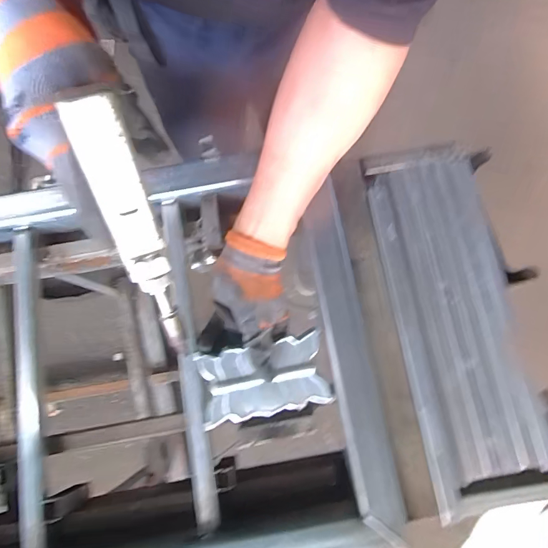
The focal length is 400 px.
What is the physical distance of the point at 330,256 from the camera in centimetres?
44.8

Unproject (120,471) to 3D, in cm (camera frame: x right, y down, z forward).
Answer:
(-38.7, 49.9, 100.2)

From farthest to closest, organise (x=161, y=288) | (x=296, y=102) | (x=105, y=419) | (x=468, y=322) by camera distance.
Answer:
1. (x=105, y=419)
2. (x=468, y=322)
3. (x=296, y=102)
4. (x=161, y=288)

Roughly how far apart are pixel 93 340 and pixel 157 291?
1.06 m

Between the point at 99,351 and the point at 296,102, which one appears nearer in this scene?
the point at 296,102

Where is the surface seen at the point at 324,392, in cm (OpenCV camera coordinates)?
(5.5, 13.0, 43.6)

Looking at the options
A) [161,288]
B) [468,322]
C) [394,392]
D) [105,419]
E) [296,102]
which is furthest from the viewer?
[105,419]

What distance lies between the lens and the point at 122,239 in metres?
0.28

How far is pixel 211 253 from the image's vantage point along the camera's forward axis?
1.644 ft

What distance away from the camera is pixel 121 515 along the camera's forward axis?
44.3 cm

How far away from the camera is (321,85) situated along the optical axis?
0.34m

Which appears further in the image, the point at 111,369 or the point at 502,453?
the point at 111,369

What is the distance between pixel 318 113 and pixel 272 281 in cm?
16.7

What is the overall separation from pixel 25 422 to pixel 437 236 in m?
0.52

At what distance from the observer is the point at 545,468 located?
0.44 metres

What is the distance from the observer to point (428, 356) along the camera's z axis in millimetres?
455

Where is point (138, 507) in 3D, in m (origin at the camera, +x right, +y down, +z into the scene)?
(-0.153, 0.264, 0.450)

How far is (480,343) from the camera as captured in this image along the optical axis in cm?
46.6

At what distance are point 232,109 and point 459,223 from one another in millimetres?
329

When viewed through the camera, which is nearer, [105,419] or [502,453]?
[502,453]

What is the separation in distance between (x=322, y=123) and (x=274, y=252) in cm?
13.3

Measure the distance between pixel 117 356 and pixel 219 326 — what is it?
0.96 m

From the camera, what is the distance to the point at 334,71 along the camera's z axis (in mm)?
335
